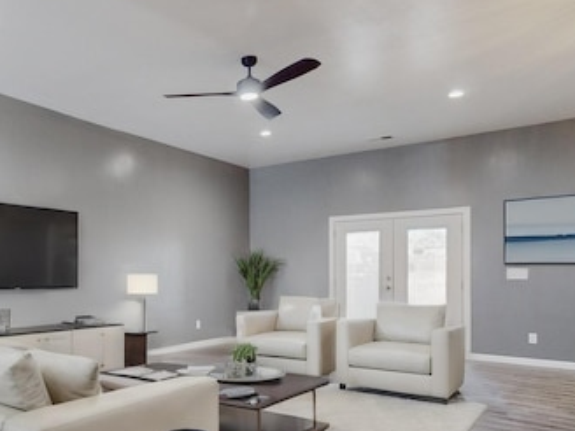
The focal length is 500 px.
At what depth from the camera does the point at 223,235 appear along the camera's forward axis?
26.0 feet

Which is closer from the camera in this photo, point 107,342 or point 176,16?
point 176,16

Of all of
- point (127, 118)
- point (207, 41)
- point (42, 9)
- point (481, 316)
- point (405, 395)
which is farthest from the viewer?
point (481, 316)

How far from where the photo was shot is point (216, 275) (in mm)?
7667

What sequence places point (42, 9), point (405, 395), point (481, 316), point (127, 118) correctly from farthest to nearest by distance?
point (481, 316)
point (127, 118)
point (405, 395)
point (42, 9)

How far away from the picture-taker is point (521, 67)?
483 cm

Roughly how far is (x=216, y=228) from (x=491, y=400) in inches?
178

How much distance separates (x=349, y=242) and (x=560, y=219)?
259 cm

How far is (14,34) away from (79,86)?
3.60 ft

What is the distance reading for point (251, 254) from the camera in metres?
8.29

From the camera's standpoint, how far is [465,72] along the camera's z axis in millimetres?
4880

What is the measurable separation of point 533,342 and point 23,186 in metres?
6.11

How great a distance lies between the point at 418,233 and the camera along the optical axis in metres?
7.29

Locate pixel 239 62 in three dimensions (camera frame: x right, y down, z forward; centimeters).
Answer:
(-43, -124, 430)

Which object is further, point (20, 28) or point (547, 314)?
point (547, 314)

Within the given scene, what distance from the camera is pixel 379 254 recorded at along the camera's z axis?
296 inches

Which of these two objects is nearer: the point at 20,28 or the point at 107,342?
the point at 20,28

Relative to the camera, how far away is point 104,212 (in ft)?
19.3

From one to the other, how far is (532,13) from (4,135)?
4567 mm

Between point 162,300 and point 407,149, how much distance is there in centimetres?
398

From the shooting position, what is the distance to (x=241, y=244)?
8.30 metres

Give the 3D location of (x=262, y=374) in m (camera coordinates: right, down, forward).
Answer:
(-0.19, 1.11, 3.43)

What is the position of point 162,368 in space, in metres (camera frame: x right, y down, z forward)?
(-0.90, 1.10, 3.42)
